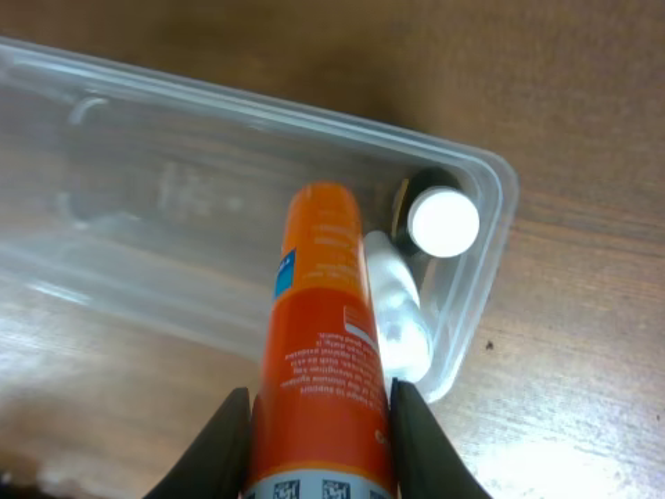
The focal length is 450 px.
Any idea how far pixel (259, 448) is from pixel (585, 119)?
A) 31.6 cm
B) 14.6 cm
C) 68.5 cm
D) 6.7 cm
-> A
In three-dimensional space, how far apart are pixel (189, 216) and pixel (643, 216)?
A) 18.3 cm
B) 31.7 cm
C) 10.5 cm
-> B
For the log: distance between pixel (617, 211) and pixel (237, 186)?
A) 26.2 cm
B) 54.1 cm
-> A
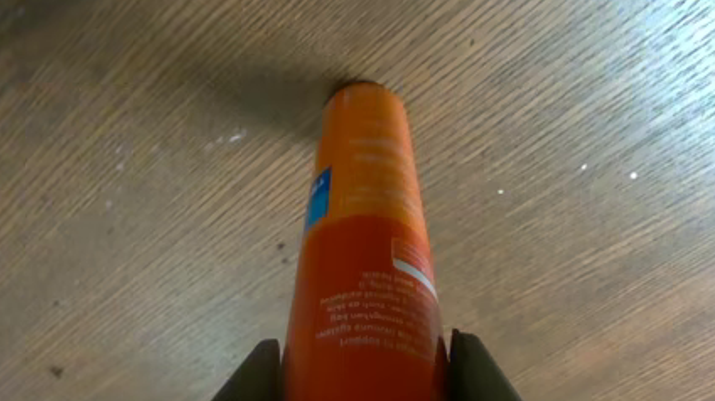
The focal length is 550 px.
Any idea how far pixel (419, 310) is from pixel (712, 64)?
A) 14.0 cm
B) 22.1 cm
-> A
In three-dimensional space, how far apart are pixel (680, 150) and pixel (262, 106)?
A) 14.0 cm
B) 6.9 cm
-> A
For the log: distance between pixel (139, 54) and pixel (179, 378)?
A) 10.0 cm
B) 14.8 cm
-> B
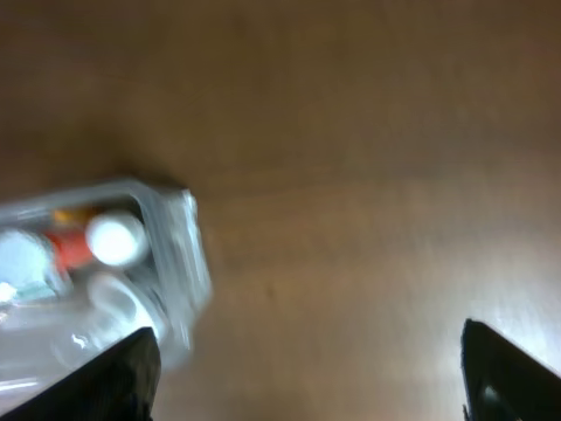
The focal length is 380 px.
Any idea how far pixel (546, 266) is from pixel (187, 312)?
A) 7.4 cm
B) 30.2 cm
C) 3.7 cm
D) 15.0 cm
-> B
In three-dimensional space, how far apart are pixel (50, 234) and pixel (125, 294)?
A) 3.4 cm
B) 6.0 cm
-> B
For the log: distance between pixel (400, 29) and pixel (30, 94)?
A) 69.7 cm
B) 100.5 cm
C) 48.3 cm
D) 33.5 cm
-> D
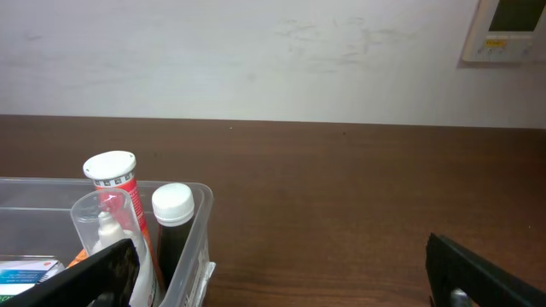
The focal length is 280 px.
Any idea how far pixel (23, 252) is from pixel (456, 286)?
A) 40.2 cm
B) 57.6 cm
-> A
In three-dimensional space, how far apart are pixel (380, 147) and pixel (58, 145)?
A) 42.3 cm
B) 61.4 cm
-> B
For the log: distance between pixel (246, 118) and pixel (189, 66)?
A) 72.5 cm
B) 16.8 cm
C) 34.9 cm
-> B
